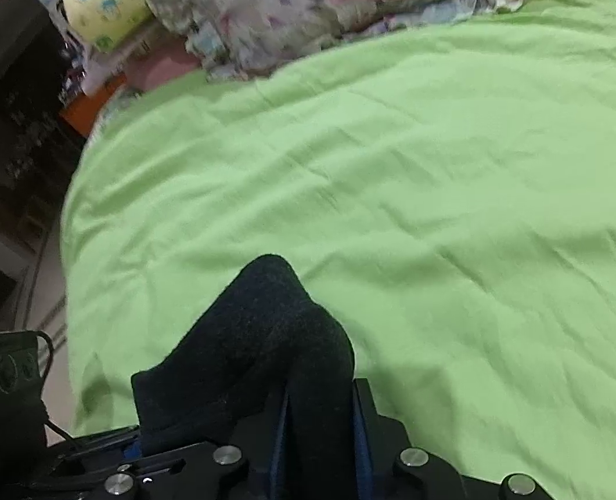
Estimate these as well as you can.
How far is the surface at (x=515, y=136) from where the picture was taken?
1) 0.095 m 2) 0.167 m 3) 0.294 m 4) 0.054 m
2
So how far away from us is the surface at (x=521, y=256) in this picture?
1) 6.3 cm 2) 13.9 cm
2
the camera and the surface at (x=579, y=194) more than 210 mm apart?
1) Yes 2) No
2
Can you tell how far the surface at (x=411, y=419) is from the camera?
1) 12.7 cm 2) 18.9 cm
1
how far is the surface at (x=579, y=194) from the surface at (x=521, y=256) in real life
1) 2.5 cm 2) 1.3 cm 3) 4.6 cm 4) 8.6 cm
3
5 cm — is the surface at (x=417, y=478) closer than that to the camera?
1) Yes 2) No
2
